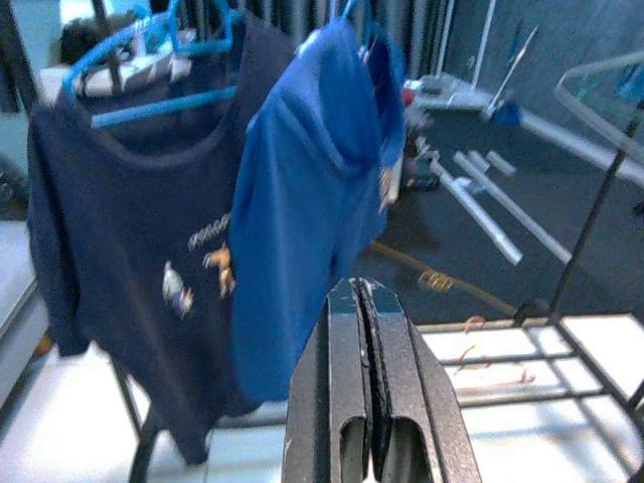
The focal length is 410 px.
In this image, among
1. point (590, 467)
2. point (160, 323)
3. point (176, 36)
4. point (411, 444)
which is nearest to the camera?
point (411, 444)

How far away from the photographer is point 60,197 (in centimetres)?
36.6

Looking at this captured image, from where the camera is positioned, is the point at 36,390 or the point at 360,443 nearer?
the point at 360,443

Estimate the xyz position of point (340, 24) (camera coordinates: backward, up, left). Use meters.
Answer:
(-0.367, 0.190, -0.017)

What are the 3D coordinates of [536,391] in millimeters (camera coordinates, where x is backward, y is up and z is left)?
(-991, -384, -527)

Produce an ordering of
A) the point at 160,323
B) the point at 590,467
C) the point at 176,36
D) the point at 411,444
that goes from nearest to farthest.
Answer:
1. the point at 411,444
2. the point at 176,36
3. the point at 160,323
4. the point at 590,467

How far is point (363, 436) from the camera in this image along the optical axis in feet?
0.23

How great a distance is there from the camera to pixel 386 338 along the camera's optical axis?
83 mm

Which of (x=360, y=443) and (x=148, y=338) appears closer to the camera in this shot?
(x=360, y=443)

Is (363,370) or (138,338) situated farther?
(138,338)

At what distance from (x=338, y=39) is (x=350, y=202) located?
0.17 meters

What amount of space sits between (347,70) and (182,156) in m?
0.18

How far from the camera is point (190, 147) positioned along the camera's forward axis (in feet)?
1.34

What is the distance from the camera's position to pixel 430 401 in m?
0.07

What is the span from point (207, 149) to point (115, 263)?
14.9 centimetres

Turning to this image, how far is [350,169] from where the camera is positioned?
1.445 feet

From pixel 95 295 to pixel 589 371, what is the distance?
100.1 cm

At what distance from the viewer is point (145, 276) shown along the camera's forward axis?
0.45 m

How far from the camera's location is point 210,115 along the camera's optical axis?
0.41 meters

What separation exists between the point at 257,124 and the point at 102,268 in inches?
8.96

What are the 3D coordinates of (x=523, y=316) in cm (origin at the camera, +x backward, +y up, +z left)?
(-114.1, -22.9, -56.9)

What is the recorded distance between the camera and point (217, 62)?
0.39 meters

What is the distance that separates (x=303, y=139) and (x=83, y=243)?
237 millimetres
